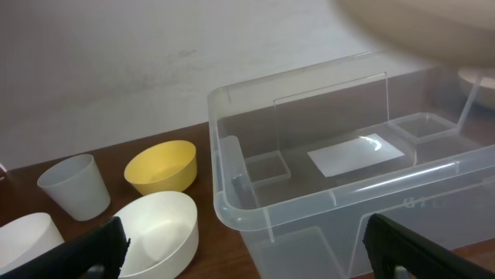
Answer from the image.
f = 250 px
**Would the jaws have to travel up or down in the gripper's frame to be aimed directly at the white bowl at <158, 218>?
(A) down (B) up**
(A)

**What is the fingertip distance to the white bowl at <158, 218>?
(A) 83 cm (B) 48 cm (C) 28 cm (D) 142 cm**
(C)

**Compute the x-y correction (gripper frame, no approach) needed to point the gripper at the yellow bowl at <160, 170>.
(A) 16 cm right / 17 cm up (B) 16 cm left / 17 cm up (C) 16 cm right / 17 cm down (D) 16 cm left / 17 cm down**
(D)

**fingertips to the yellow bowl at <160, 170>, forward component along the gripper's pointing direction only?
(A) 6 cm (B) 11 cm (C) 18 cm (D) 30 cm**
(D)

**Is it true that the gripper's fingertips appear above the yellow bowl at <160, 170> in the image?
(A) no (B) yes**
(A)

